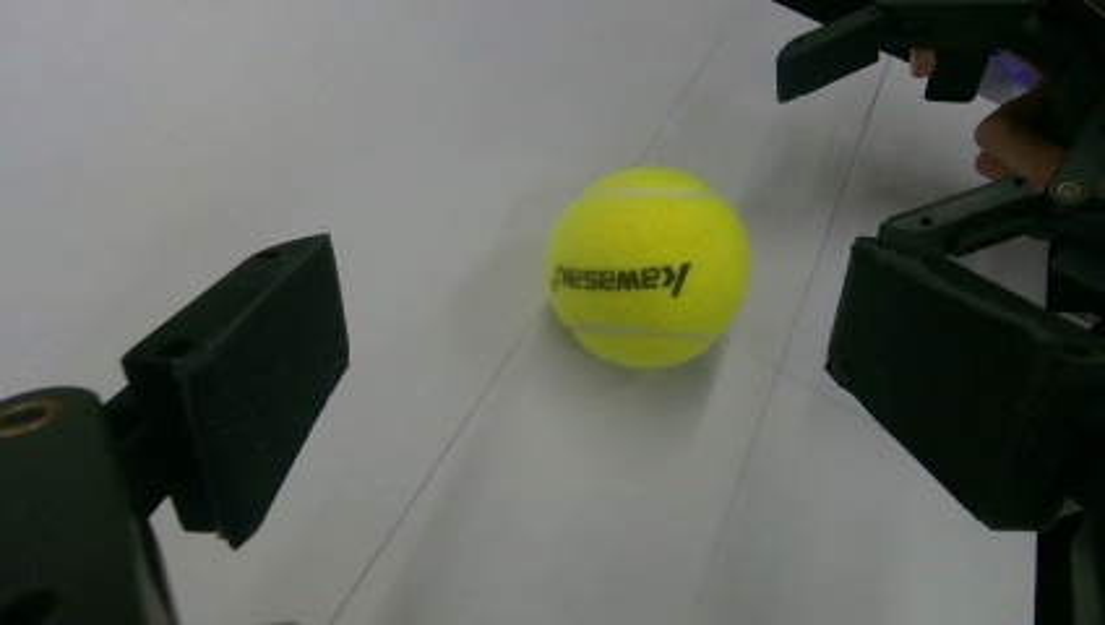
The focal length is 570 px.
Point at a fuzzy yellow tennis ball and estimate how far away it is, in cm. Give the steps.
Pixel: (650, 256)
Endpoints: (548, 266), (749, 266)
Apparent size = 749 − 548 = 201 px
Actual size ≈ 6.2 cm
Distance = focal length × actual size / apparent size = 570 × 6.2 / 201 = 17.6 cm
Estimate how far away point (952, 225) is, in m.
0.168
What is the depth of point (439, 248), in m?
0.220
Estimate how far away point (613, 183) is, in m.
0.178
